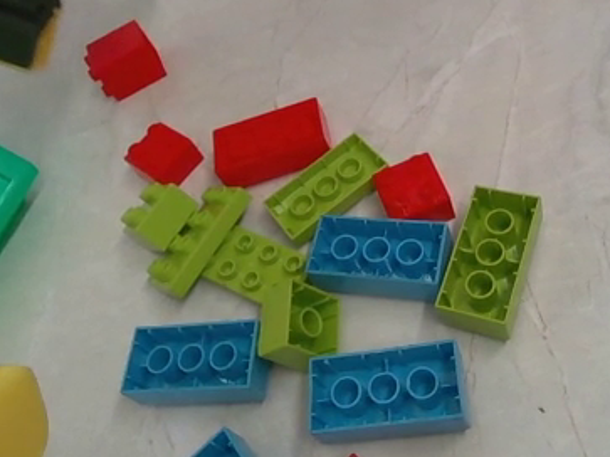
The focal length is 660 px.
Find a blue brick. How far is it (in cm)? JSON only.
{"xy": [397, 390], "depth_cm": 26.6}
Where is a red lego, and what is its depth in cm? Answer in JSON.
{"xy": [273, 143], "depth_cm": 36.5}
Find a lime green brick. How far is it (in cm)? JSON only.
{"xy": [479, 298], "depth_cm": 28.1}
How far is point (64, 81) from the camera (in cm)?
48.2
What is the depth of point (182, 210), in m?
0.351
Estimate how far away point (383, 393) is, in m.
0.273
